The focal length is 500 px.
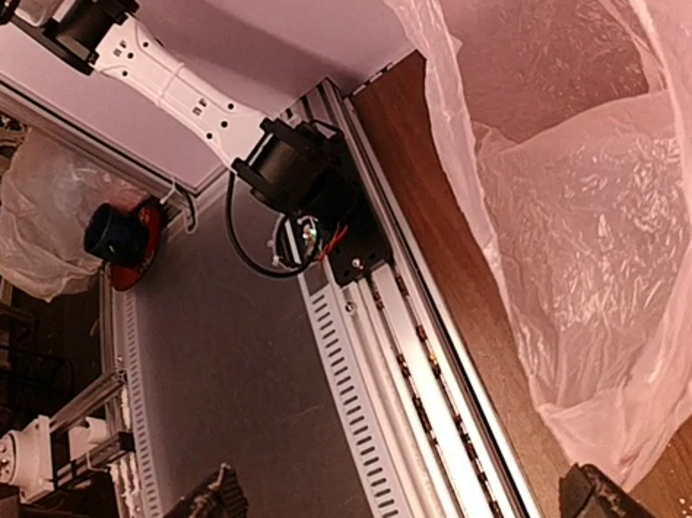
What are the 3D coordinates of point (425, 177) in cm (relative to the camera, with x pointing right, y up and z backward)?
(8.5, 8.8, -52.2)

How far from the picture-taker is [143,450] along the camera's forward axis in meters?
0.66

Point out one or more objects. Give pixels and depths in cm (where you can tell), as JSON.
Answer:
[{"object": "metal rail", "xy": [403, 368], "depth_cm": 46.2}, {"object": "bag", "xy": [608, 164]}]

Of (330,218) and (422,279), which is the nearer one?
(422,279)

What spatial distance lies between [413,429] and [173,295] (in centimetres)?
44.3

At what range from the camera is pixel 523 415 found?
0.38m

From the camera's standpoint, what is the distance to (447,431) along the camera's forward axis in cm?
41.5

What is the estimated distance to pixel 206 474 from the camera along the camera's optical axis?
0.57m

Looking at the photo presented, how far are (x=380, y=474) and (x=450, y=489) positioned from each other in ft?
0.24

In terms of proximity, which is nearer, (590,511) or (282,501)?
(590,511)

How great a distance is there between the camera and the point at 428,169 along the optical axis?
52.4 centimetres

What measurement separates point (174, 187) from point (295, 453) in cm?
45.5

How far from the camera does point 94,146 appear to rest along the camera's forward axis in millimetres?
637

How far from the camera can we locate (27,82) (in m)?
0.55

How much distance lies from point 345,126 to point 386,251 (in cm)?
19.2

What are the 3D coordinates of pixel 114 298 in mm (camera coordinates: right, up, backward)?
(-418, -74, -829)

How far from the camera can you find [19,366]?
2.68m

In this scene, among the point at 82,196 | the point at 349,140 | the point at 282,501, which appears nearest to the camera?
the point at 282,501
